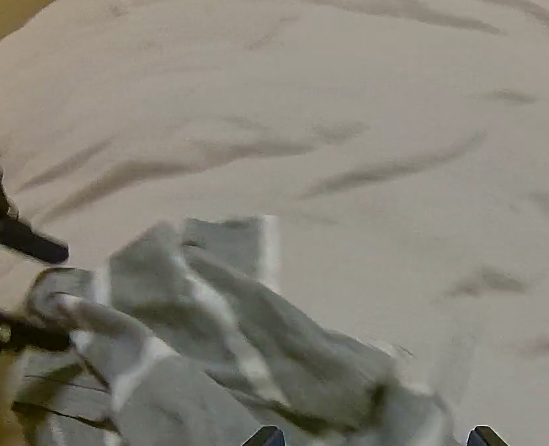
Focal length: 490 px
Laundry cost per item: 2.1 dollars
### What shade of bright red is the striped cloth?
It's grey, not red.

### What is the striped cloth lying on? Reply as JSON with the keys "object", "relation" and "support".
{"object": "striped cloth", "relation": "on", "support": "beige sheet"}

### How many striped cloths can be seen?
There is one striped cloth.

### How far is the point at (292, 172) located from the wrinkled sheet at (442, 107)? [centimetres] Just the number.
12.1

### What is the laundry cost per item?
The laundry cost is 2.1 dollars per item.

